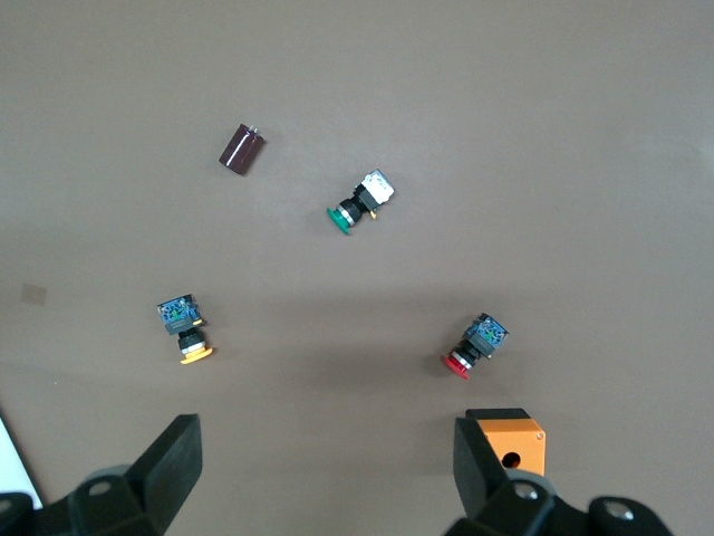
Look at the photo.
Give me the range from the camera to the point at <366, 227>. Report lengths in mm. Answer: 526 millimeters
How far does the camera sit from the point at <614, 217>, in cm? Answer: 52.7 centimeters
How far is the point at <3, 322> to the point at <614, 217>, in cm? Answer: 77.0 centimeters
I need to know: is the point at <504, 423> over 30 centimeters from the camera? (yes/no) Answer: Yes
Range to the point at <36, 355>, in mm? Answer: 541 millimeters
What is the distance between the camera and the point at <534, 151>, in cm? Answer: 51.8 centimeters
